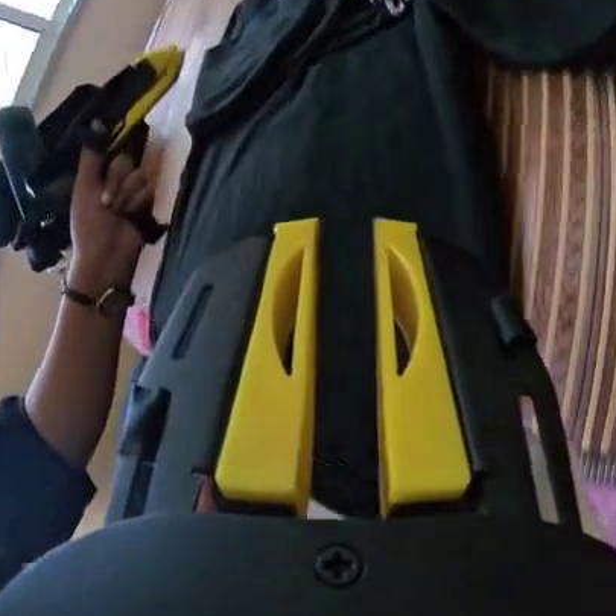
Estimate the distance between the camera and the point at (41, 108).

Maybe 47.6 inches.

Straight-line distance, the point at (335, 336) to the point at (525, 291)?

Estimated: 4.5 inches.

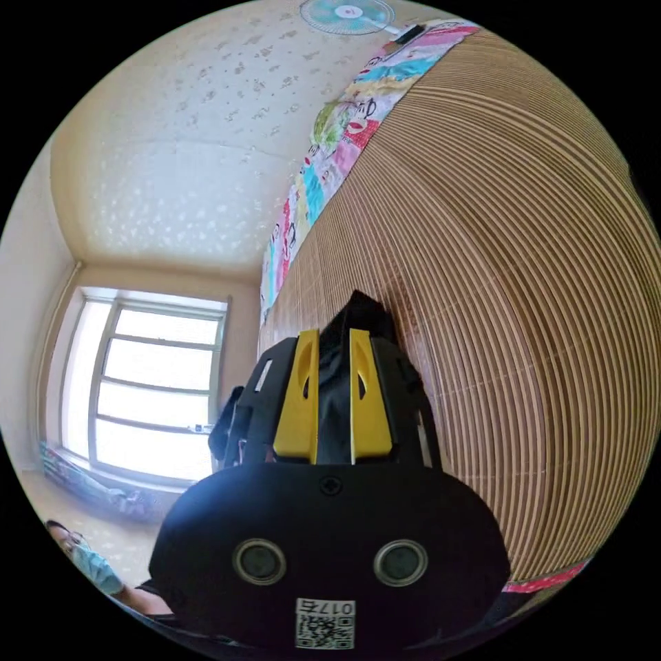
Estimate the distance between the camera and the point at (210, 298).

Maybe 63.0 inches.

Straight-line distance, the point at (219, 306) to the point at (421, 361)?

Estimated: 76.0 inches.

